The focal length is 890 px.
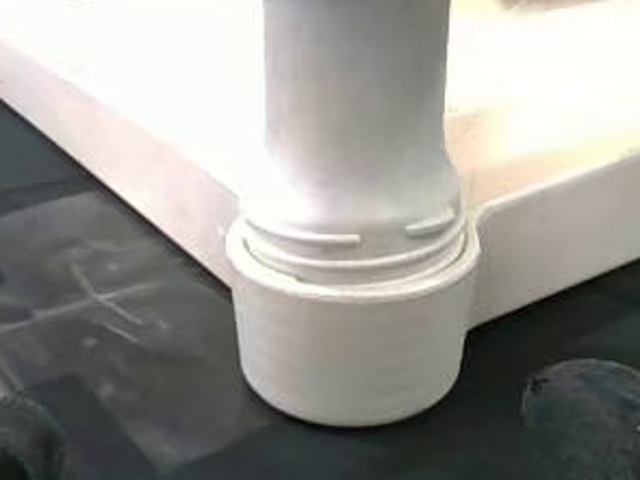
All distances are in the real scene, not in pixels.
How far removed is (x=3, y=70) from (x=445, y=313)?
11.09 inches

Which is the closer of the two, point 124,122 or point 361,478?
point 361,478

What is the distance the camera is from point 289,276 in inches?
8.08

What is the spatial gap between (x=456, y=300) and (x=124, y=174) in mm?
156

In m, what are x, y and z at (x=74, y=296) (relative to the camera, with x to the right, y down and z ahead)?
(-0.079, 0.018, 0.280)

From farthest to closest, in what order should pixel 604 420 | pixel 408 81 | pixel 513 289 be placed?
1. pixel 513 289
2. pixel 408 81
3. pixel 604 420

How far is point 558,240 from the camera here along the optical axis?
0.256 m

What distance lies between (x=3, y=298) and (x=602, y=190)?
0.186 m

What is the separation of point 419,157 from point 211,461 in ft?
0.283

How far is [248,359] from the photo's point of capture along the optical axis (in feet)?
0.753

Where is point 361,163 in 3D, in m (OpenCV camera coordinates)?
(0.009, -0.016, 0.195)

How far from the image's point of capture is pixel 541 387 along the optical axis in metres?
0.098

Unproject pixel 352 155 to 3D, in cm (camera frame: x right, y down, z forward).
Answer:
(0.7, -1.8, 19.4)

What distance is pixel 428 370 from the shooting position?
0.706ft

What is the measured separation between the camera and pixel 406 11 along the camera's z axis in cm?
17.7

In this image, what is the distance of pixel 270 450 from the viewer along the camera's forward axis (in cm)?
21.2

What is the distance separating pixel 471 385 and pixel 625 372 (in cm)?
14.6

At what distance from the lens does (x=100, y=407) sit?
227 mm

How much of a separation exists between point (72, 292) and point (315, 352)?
10.9 centimetres

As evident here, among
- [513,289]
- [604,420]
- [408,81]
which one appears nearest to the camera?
[604,420]

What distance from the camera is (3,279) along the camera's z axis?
0.955ft

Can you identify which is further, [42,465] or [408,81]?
[408,81]
